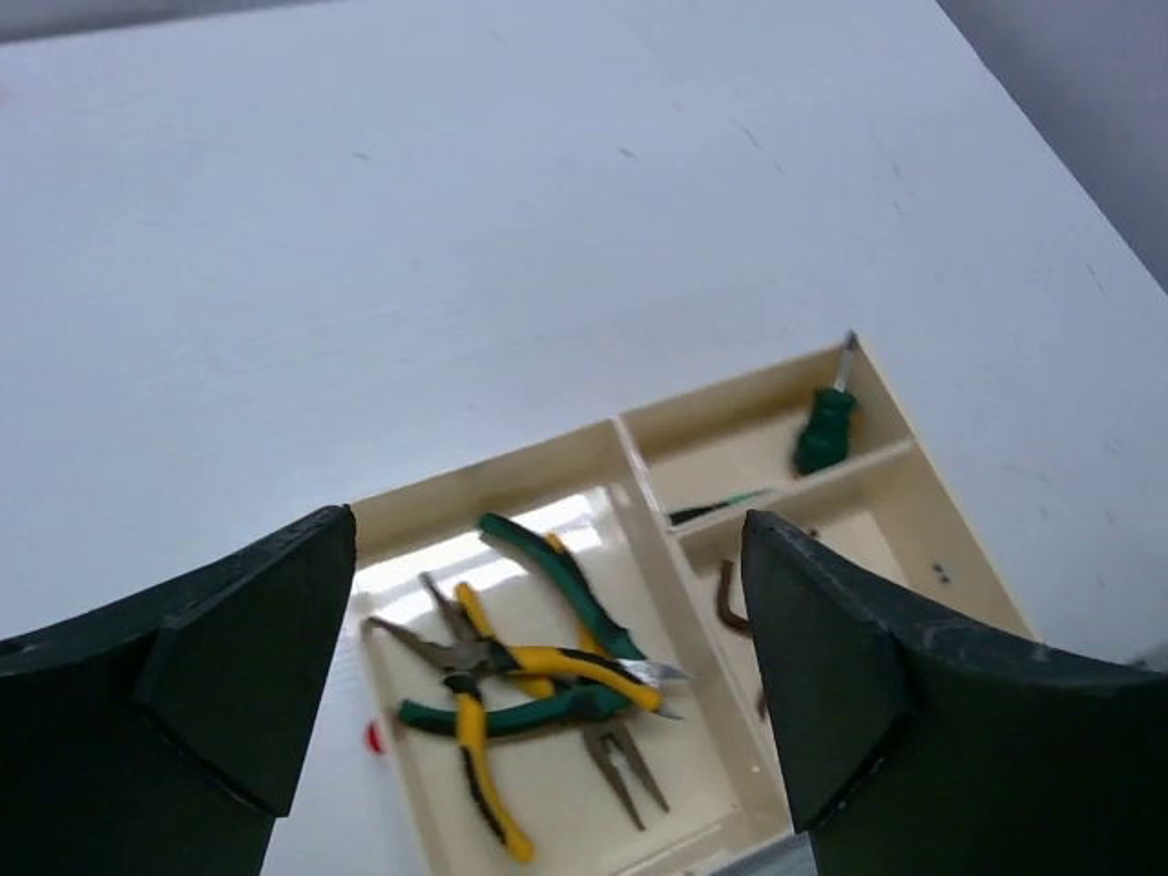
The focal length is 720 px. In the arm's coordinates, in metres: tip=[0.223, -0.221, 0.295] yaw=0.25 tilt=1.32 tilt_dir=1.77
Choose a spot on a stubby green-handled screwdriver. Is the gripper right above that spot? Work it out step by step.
Stubby green-handled screwdriver: at (822, 446)
Where the gripper would land: (479, 679)
Error right in the image ≈ 0.204 m
Error up in the image ≈ 0.141 m
Image right, in the arm's axes = (cos(yaw), sin(yaw)) = (cos(0.25), sin(0.25)) = (0.969, 0.247)
Image up, in the arm's axes = (-sin(yaw), cos(yaw)) = (-0.247, 0.969)
Move = error right · image right + error up · image up = 0.204 · (0.969, 0.247) + 0.141 · (-0.247, 0.969) = (0.163, 0.187) m
Goal = tip + move = (0.223, -0.221) + (0.163, 0.187) = (0.386, -0.034) m
Length of the move = √(0.163² + 0.187²) = 0.248 m
Lined up (within 0.02 m)? 0.248 ≥ 0.02, so no
